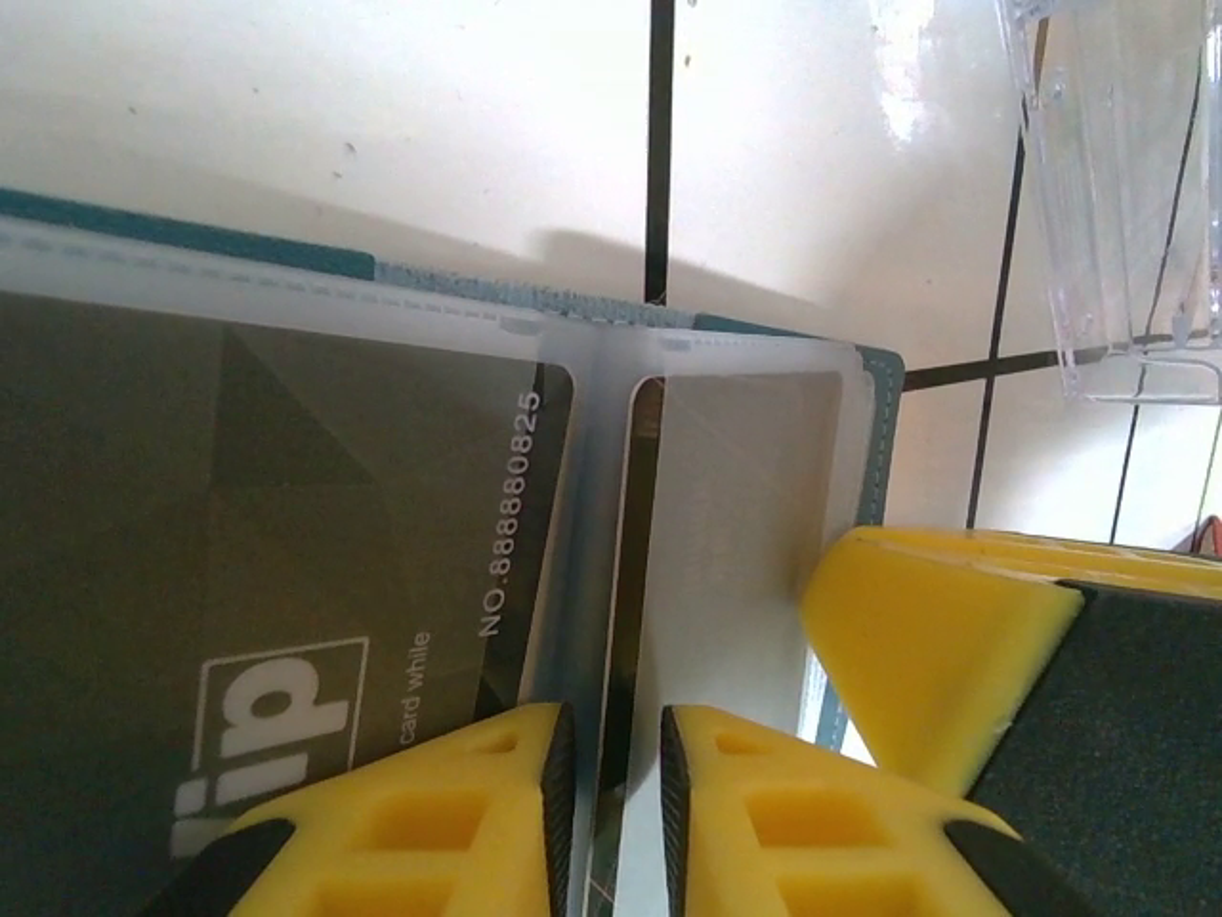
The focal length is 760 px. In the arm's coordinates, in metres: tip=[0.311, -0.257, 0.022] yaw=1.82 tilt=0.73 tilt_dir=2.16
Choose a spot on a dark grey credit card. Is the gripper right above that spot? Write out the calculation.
Dark grey credit card: at (285, 516)
Going straight down, the gripper lands at: (610, 732)
Gap right in the picture ≈ -0.036 m
Gap up in the picture ≈ 0.036 m
Picture right, in the arm's axes = (cos(yaw), sin(yaw)) = (cos(1.82), sin(1.82)) = (-0.247, 0.969)
Picture up, in the arm's axes = (-sin(yaw), cos(yaw)) = (-0.969, -0.247)
Move = gap right · picture right + gap up · picture up = -0.036 · (-0.247, 0.969) + 0.036 · (-0.969, -0.247) = (-0.026, -0.044) m
Goal = tip + move = (0.311, -0.257) + (-0.026, -0.044) = (0.285, -0.301) m
Length of the move = √((-0.026)² + (-0.044)²) = 0.051 m
Lined up (within 0.02 m)? 0.051 ≥ 0.02, so no
